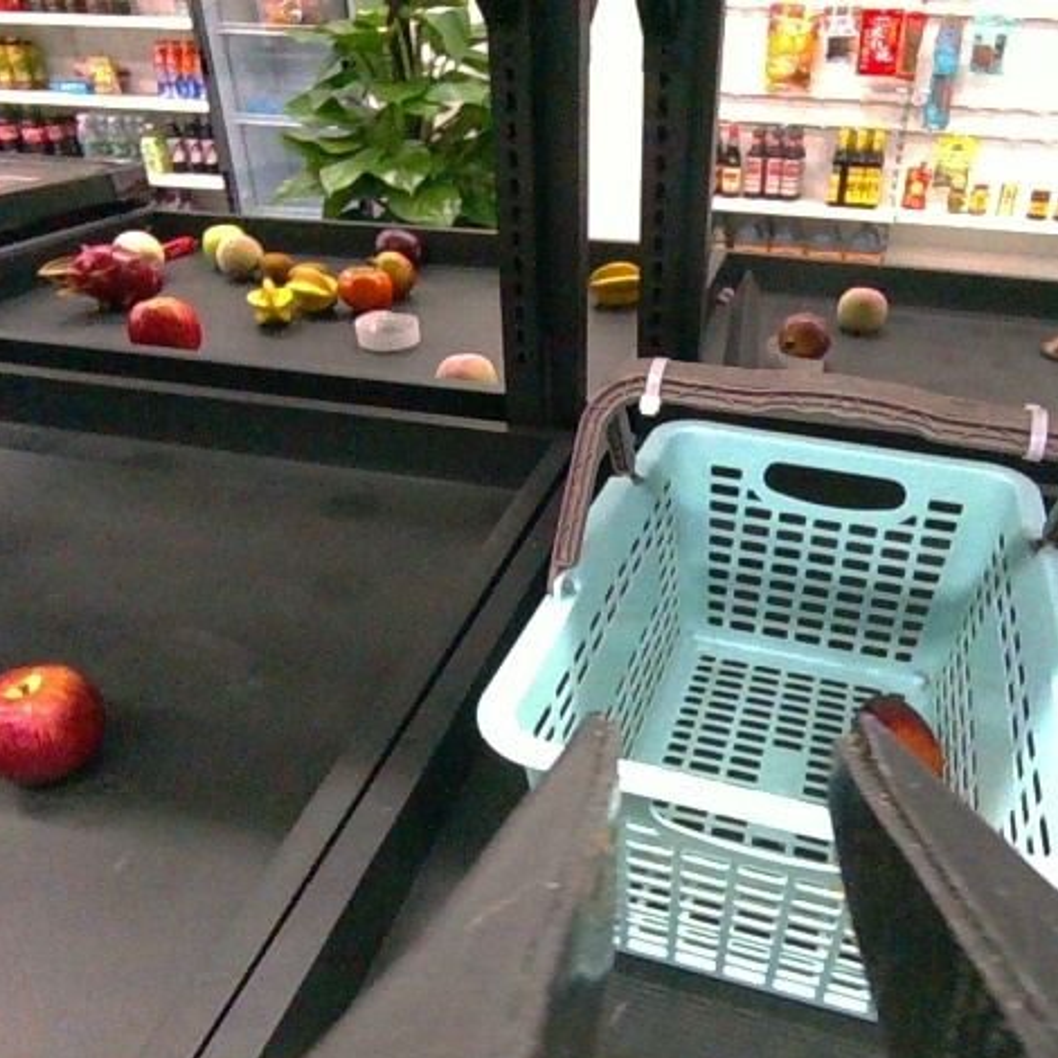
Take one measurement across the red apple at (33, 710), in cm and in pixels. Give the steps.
Actual size ≈ 7.8 cm
Opposite edges: (33, 667), (33, 784)
Apparent size = 784 − 667 = 117 px
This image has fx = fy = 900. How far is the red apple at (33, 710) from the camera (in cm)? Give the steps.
Distance = focal length × actual size / apparent size = 900 × 7.8 / 117 = 60.0 cm
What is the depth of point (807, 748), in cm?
65.4
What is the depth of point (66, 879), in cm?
54.1
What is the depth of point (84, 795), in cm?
59.4
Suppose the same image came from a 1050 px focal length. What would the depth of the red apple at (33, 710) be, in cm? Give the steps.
Distance = focal length × actual size / apparent size = 1050 × 7.8 / 117 = 70.0 cm
